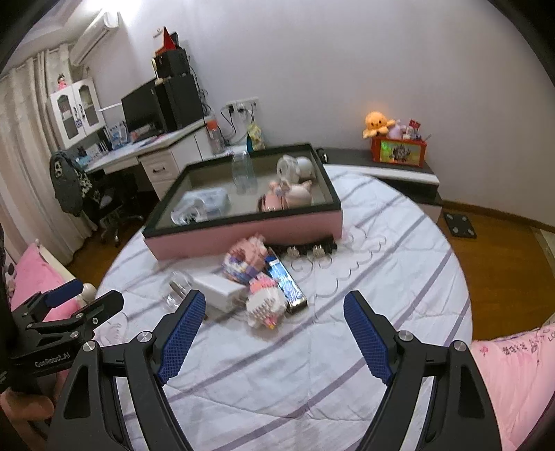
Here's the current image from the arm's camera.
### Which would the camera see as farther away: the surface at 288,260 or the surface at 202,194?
The surface at 202,194

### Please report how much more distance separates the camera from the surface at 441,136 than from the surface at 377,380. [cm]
Around 83.2 centimeters

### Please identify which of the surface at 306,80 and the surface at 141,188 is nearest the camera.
The surface at 306,80

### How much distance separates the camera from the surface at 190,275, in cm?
Around 27.3 centimeters

